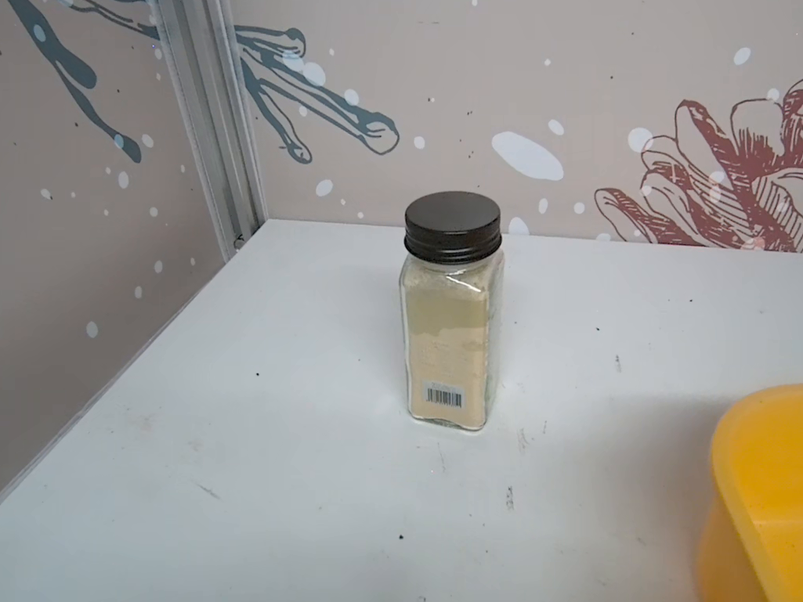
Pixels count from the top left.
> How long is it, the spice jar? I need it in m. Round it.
roughly 0.11 m
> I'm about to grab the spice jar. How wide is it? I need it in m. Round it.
roughly 0.04 m
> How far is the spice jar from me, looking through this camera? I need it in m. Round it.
roughly 0.21 m
